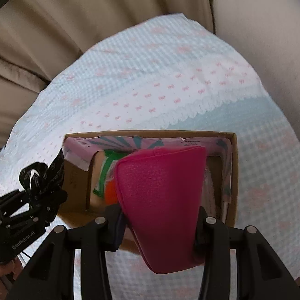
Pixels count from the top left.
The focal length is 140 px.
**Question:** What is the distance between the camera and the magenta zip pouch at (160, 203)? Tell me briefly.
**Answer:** Maybe 0.074 metres.

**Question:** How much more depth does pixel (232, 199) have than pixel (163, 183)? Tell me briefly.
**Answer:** By about 0.061 metres.

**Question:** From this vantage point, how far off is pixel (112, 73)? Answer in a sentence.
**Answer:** I'd estimate 0.386 metres.

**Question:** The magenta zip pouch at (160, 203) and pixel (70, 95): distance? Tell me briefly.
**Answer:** Around 0.524 metres.

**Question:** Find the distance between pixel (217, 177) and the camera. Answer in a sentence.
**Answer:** It's roughly 0.218 metres from the lens.

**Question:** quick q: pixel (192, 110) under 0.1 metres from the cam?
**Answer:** No

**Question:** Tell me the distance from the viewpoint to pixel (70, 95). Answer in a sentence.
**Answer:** Its depth is about 0.437 metres.

